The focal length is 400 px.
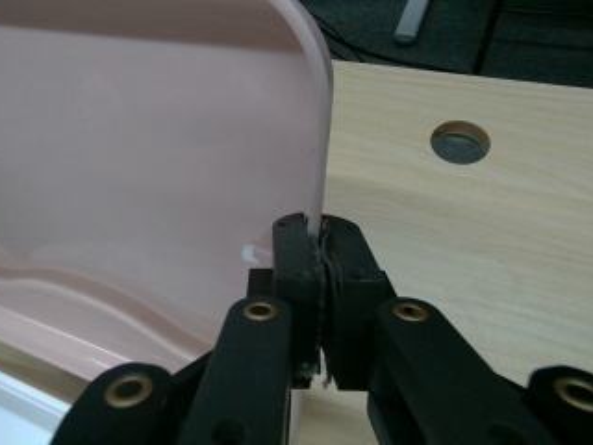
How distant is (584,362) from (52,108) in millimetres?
335

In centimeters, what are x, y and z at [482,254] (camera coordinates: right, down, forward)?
(13.9, 2.4, 30.8)

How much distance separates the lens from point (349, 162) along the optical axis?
0.36 metres

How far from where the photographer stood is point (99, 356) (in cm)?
19.1

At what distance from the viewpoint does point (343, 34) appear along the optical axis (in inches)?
54.17

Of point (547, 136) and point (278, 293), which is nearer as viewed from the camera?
point (278, 293)

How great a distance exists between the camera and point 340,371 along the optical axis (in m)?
0.08

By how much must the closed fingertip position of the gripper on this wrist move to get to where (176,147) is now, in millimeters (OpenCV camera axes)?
(-48, -37, 37)

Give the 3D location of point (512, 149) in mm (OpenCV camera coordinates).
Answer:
(182, -62, 349)

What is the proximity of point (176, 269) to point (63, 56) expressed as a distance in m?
0.10

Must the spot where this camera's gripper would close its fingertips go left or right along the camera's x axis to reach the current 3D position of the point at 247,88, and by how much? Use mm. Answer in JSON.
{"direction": "left", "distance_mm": 18}

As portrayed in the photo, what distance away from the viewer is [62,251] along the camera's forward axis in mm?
190

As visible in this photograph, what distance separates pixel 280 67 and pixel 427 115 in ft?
0.99

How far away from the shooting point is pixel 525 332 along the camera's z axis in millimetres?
279

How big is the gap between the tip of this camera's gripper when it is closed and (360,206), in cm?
23.5

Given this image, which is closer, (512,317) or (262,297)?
(262,297)

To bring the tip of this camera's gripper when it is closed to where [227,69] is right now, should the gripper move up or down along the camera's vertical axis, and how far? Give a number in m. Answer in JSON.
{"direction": "up", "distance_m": 0.054}

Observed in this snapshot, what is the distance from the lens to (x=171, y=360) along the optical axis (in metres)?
0.18

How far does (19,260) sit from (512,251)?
32.2cm

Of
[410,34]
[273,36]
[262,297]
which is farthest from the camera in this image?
[410,34]

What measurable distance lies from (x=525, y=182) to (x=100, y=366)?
330 mm

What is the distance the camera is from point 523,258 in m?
0.30

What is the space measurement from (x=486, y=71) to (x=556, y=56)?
19.8cm

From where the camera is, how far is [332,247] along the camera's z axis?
3.63 inches

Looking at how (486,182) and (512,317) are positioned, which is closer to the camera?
(512,317)

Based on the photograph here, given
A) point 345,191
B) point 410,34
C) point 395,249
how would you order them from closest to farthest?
point 395,249
point 345,191
point 410,34

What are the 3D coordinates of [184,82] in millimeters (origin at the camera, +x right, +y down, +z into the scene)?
(-37, -47, 132)
